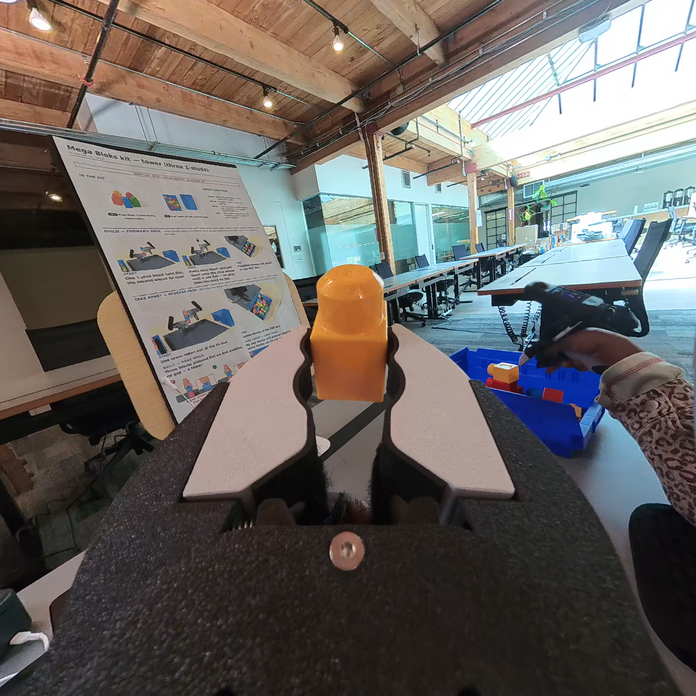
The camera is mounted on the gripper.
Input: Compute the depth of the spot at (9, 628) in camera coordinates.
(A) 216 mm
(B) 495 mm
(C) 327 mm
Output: C
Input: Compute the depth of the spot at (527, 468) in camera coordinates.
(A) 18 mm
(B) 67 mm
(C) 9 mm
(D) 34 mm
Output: B
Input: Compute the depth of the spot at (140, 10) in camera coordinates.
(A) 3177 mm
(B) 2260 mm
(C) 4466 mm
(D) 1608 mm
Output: B
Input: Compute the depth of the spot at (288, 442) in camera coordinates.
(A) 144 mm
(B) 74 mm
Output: B
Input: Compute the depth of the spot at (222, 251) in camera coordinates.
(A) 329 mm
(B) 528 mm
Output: B
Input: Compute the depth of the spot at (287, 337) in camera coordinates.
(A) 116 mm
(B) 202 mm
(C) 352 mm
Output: A
